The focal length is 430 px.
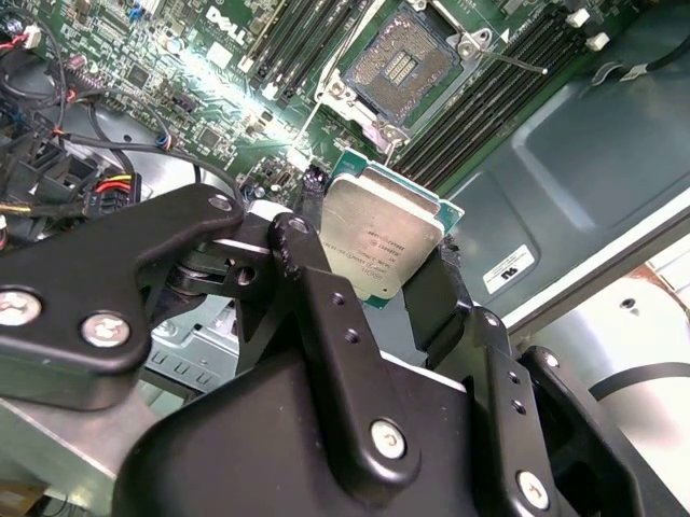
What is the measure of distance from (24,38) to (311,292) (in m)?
0.292

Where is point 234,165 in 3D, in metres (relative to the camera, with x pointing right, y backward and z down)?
(-0.081, -0.317, -0.068)

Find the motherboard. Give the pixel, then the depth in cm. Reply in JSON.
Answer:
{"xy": [233, 81], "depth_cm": 28.2}

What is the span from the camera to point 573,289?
188mm

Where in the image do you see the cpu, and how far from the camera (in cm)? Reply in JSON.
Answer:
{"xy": [381, 233], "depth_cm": 14.3}

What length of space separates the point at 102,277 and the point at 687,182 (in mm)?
214

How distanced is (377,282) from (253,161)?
19.4cm

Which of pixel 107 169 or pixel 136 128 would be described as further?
pixel 136 128

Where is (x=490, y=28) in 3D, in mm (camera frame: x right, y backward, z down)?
(90, -260, -141)

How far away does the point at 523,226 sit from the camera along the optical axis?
241 millimetres

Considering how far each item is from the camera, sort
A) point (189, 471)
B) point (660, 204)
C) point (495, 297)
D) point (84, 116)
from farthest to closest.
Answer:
1. point (84, 116)
2. point (495, 297)
3. point (660, 204)
4. point (189, 471)

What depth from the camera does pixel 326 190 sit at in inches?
5.52

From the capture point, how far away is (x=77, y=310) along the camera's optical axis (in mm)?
62

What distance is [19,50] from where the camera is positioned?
27.0 centimetres

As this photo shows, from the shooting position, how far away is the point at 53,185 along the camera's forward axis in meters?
0.245

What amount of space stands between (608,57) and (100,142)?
1.089 ft

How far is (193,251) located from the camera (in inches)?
4.03

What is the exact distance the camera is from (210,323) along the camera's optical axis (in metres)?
0.307

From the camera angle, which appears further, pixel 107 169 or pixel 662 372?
pixel 662 372
